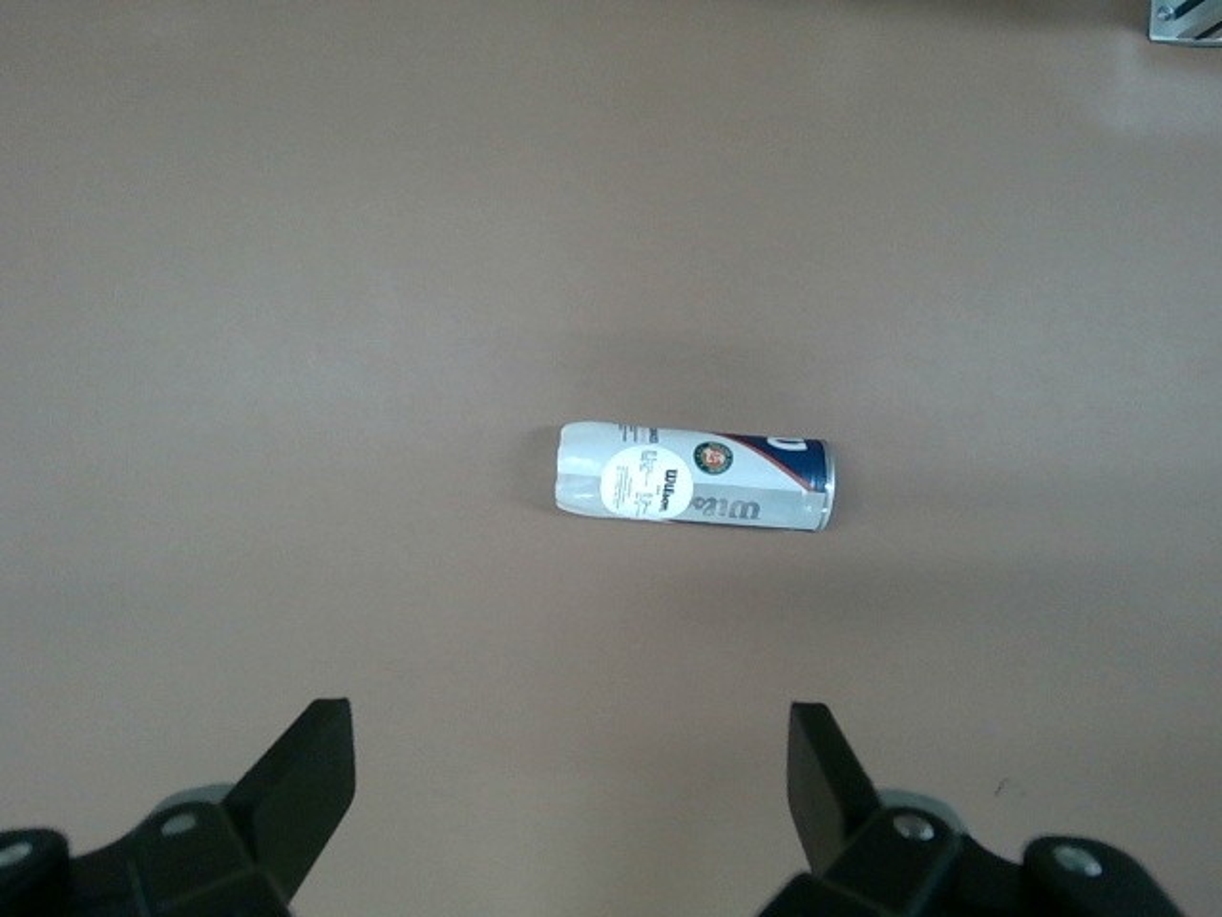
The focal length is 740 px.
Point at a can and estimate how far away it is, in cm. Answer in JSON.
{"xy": [617, 469], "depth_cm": 56.2}
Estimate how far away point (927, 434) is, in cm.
63.9
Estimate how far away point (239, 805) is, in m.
0.115
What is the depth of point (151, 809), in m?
0.649
